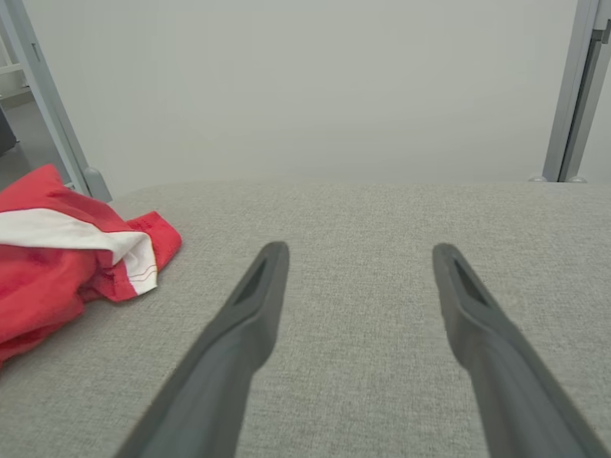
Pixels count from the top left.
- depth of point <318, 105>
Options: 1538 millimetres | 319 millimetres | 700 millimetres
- 700 millimetres
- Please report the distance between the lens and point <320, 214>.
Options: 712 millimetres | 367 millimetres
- 367 millimetres
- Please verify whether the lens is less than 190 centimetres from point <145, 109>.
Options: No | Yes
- Yes
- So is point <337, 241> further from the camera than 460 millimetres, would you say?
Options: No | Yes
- No
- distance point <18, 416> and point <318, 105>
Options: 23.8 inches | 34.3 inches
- 23.8 inches
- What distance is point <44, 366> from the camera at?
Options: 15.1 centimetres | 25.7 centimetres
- 25.7 centimetres
